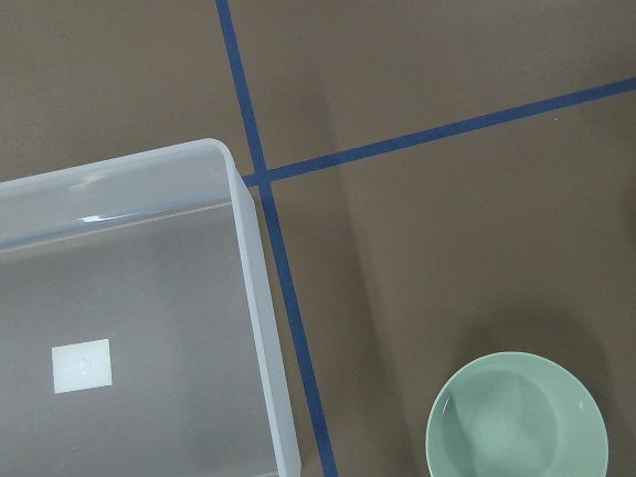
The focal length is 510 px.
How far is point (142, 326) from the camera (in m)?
0.391
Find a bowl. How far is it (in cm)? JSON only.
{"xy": [513, 424], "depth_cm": 37.1}
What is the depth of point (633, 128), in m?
0.411
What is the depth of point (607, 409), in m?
0.377
